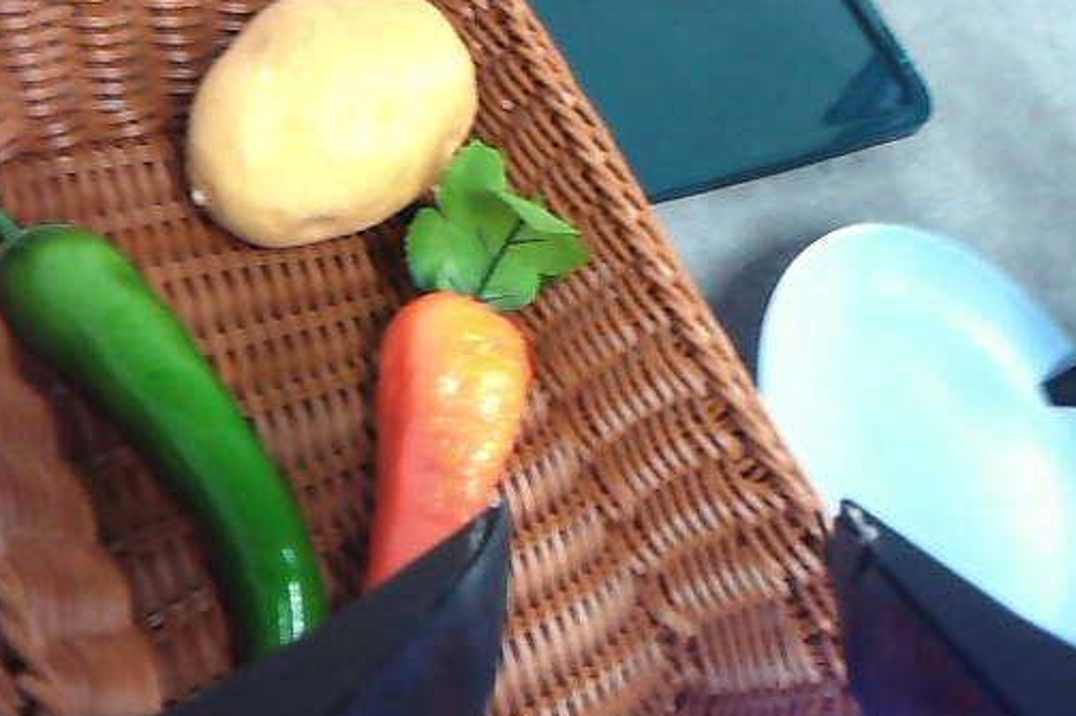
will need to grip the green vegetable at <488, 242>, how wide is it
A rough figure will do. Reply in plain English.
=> The green vegetable at <488, 242> is approximately 42 millimeters in width.
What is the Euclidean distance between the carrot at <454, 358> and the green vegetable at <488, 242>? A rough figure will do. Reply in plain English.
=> The segment joining the carrot at <454, 358> and the green vegetable at <488, 242> has a length of 37 millimeters.
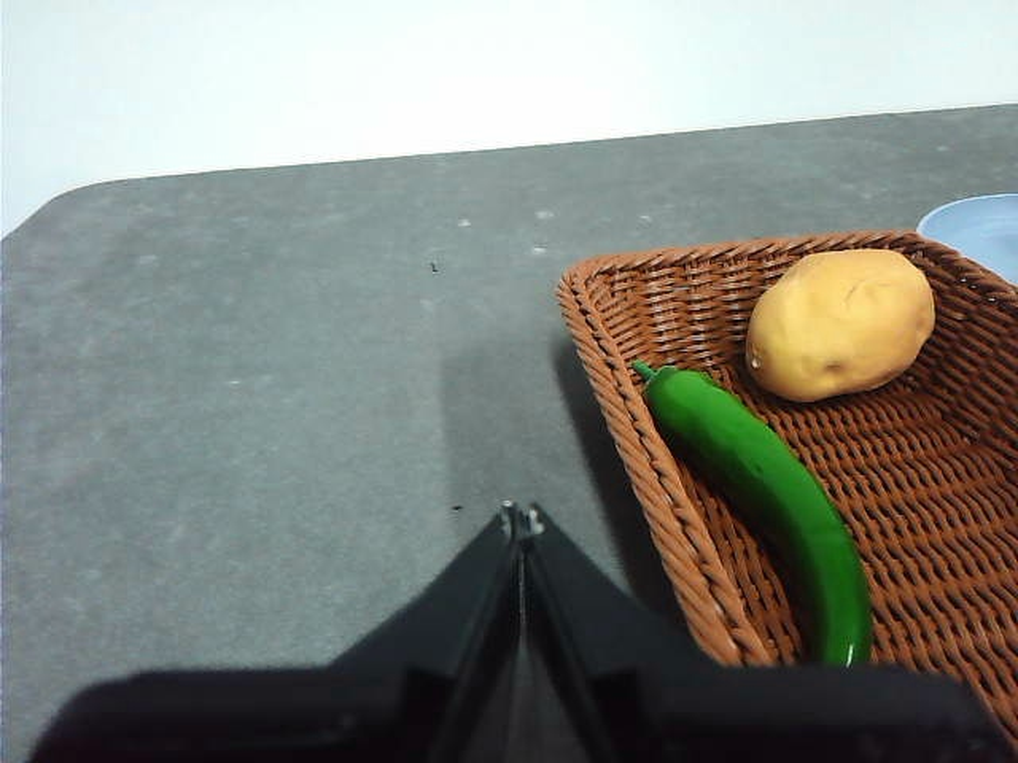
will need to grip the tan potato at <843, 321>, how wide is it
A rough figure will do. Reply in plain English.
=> The tan potato at <843, 321> is approximately 82 millimeters in width.
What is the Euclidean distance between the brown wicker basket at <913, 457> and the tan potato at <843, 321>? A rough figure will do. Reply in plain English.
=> The segment joining the brown wicker basket at <913, 457> and the tan potato at <843, 321> has a length of 64 millimeters.
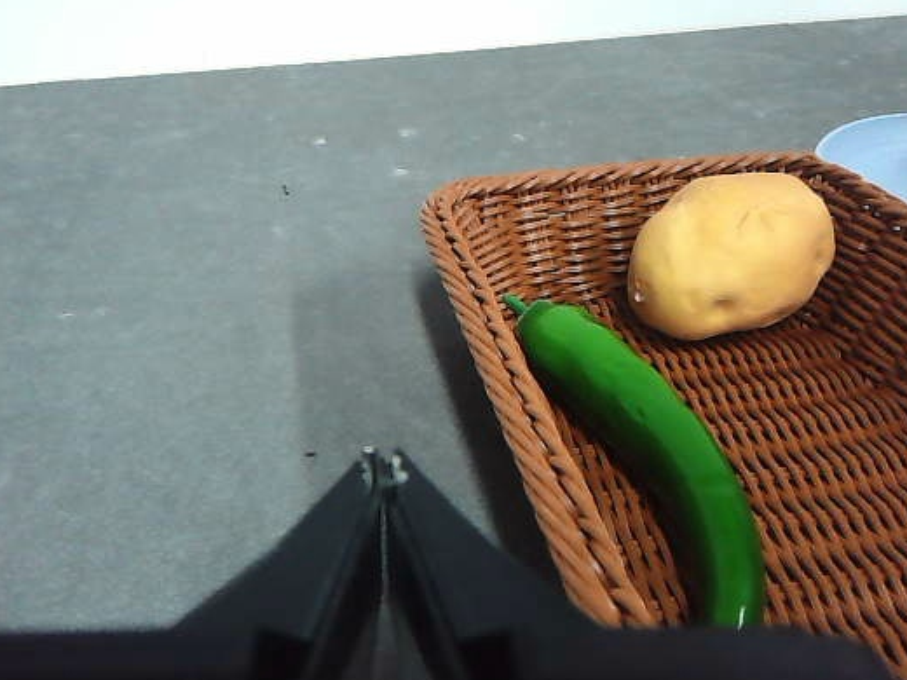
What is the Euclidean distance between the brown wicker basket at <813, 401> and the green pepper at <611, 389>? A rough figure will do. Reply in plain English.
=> The segment joining the brown wicker basket at <813, 401> and the green pepper at <611, 389> has a length of 91 millimeters.
